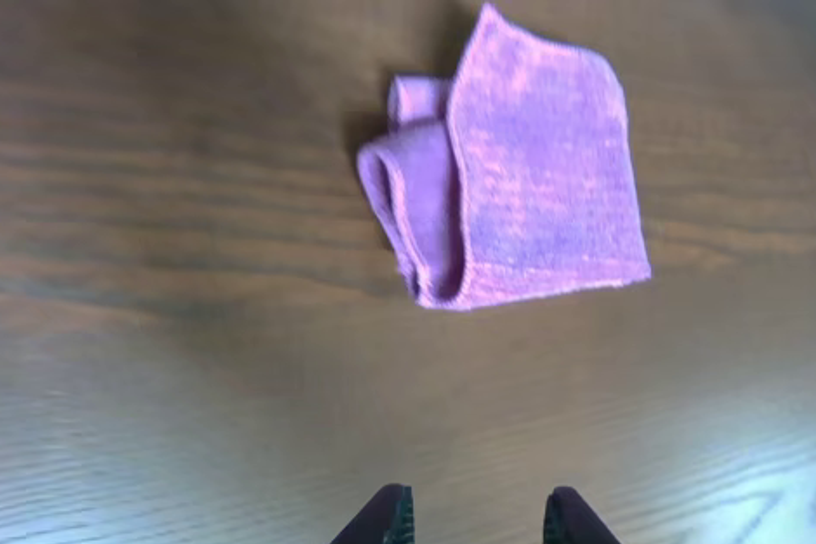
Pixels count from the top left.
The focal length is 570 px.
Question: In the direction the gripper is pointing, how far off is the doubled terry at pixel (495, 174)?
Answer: 19.2 centimeters.

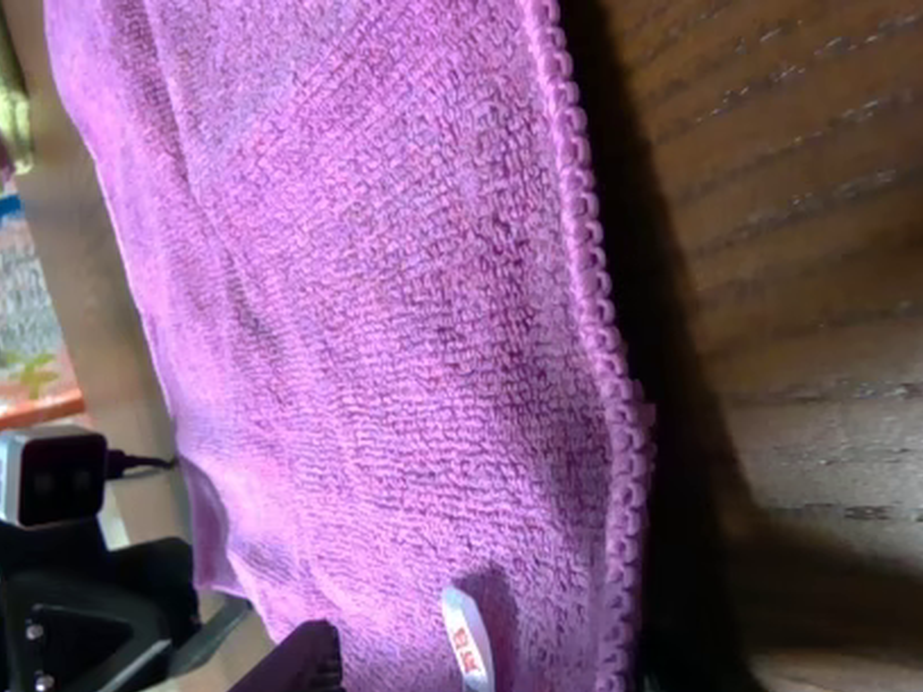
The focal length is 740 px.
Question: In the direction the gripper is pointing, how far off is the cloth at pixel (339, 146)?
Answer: 5.6 centimeters.

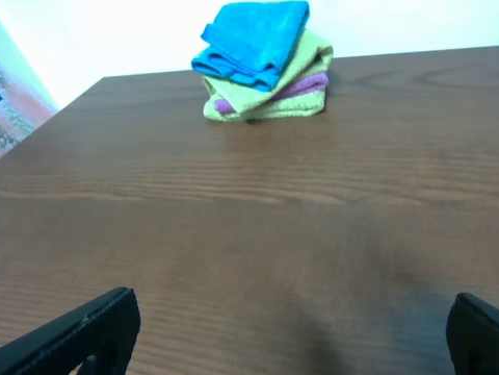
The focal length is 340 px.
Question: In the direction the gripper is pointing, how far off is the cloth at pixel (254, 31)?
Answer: 40.7 centimeters.

